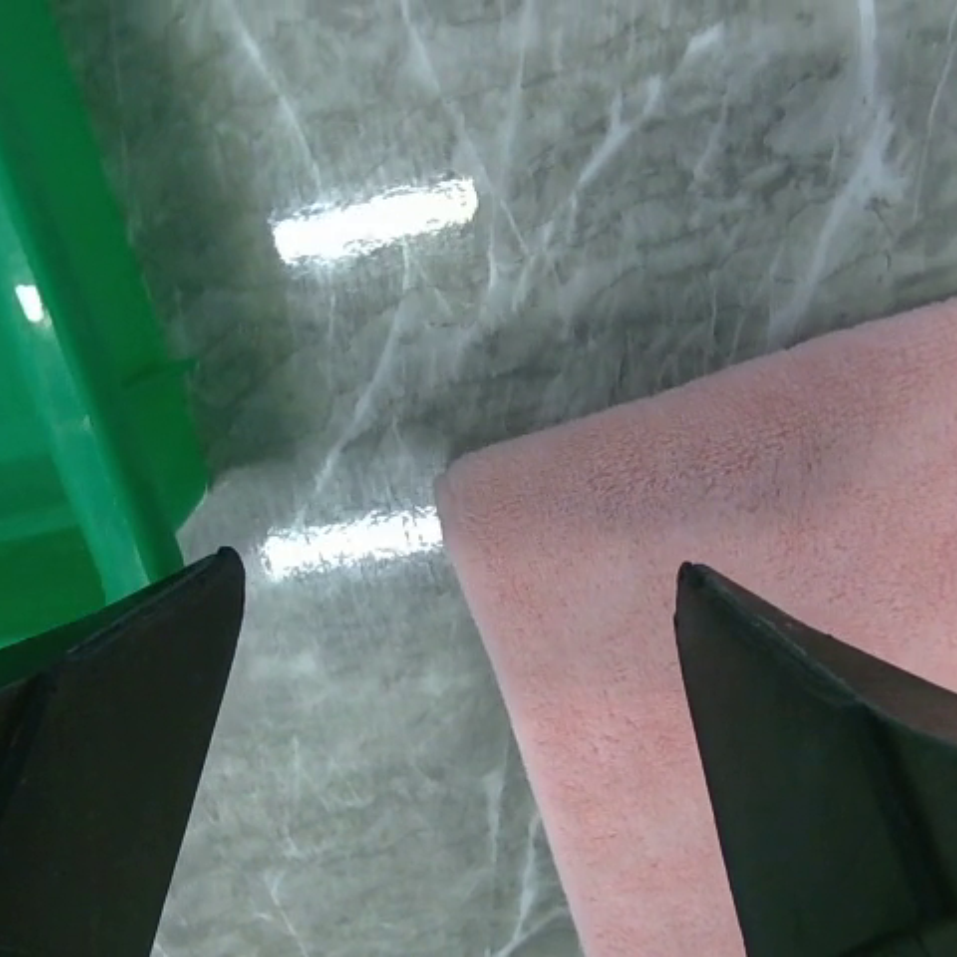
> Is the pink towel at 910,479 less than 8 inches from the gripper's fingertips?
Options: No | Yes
Yes
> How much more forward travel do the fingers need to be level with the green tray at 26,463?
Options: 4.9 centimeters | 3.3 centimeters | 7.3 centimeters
4.9 centimeters
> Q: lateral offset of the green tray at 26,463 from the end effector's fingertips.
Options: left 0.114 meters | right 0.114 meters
left 0.114 meters
